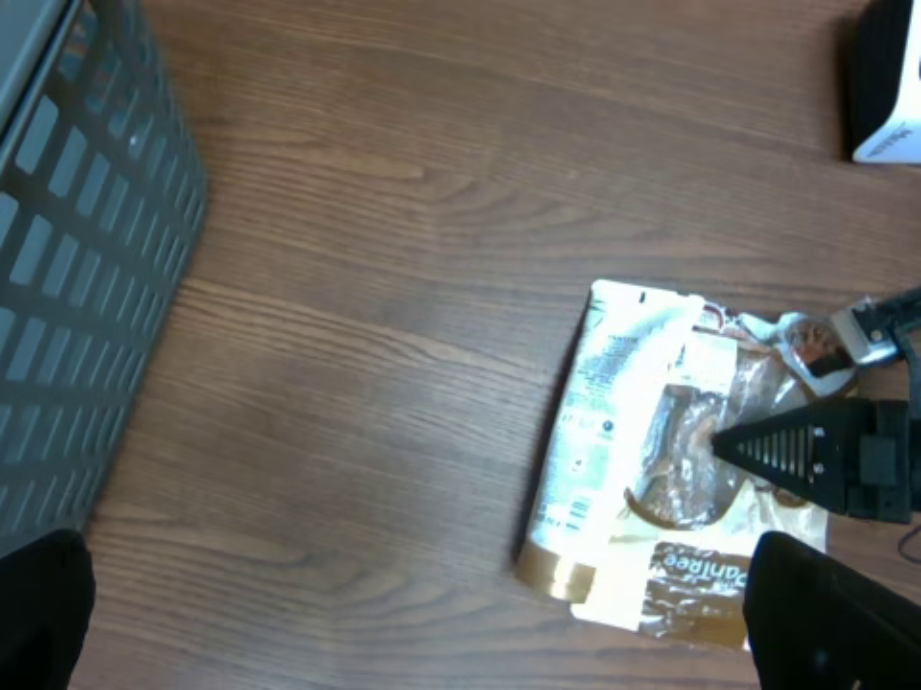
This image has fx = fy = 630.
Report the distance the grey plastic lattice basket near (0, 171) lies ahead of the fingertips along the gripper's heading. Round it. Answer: I'd say 12 centimeters.
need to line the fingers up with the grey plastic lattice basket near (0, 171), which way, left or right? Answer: I'm going with left.
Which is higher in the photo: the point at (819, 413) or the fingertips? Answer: The point at (819, 413) is higher in the photo.
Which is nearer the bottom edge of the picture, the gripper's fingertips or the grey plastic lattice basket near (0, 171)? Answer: The gripper's fingertips are closer to the bottom edge than the grey plastic lattice basket near (0, 171).
